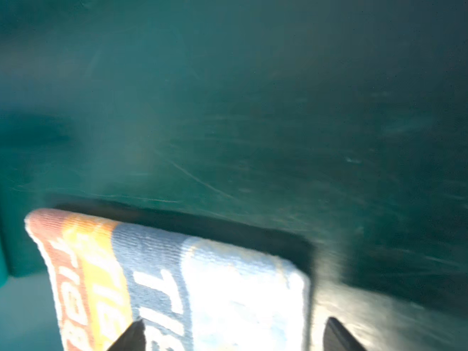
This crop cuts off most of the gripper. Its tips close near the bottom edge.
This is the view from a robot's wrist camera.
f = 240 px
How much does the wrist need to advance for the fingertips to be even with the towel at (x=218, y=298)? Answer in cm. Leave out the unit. 2.9
